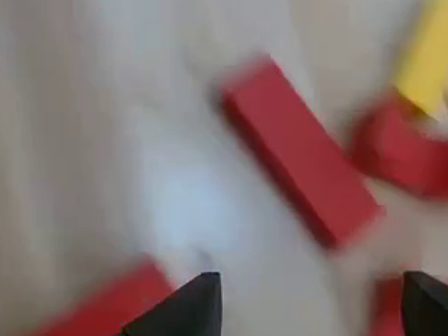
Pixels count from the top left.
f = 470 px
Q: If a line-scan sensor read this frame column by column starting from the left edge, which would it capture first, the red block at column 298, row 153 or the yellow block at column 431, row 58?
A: the red block
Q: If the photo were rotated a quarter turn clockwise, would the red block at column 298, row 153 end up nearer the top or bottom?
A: bottom
